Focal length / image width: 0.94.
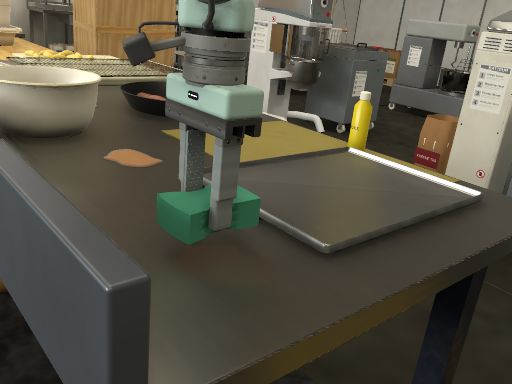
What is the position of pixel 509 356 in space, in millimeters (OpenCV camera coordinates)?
(1006, 653, 1915)

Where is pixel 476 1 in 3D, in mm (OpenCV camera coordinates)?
(4238, -3661, 9271)

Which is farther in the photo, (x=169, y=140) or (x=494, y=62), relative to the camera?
(x=494, y=62)

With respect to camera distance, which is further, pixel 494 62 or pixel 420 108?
pixel 420 108

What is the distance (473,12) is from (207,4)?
34.140ft

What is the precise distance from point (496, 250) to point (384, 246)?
7.15 inches

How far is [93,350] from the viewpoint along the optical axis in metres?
0.31

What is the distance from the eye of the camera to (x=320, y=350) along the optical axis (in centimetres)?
45.4

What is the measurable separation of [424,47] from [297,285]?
22.819 feet

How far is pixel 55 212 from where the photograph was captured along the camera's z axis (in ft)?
1.19

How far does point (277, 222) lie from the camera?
62.7 cm

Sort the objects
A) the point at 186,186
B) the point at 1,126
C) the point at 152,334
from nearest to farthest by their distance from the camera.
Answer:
1. the point at 152,334
2. the point at 186,186
3. the point at 1,126

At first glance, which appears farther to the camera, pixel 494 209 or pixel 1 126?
pixel 1 126

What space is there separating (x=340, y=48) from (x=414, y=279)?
16.174ft

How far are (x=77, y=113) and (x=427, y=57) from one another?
664.3 cm

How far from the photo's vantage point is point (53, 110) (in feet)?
2.84

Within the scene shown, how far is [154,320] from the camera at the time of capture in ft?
1.41

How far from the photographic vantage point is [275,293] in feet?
1.61

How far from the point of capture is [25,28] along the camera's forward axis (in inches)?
273.55

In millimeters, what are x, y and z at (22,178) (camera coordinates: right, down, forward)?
(-202, -12, 418)

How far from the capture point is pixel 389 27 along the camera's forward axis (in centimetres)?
1078.4

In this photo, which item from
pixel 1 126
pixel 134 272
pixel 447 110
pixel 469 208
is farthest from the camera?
pixel 447 110

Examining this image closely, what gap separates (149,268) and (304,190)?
0.33m
